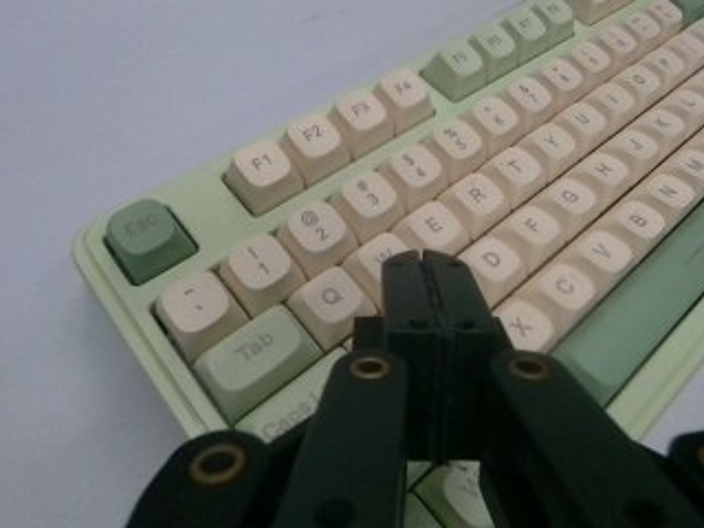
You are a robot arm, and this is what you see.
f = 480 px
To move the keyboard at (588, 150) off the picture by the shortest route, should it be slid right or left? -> Right.
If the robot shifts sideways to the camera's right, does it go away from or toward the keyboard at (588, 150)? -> Toward.
